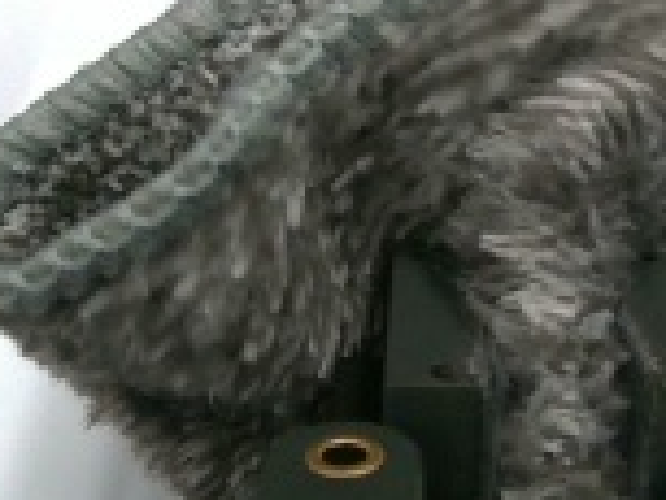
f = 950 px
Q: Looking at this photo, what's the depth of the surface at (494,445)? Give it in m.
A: approx. 0.083m
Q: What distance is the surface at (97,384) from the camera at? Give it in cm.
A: approx. 9.9cm
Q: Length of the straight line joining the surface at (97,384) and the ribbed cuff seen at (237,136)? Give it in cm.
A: approx. 3.0cm
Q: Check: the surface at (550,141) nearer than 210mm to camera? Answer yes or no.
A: yes
